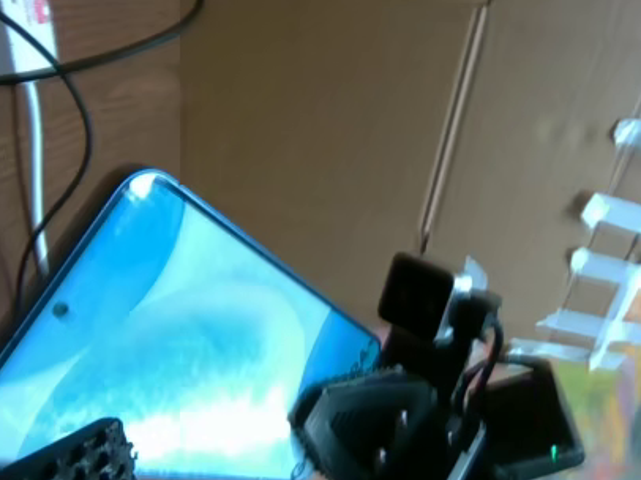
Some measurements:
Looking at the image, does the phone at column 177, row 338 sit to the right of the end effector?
Nope.

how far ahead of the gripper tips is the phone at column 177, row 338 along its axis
Around 4.9 cm to go.

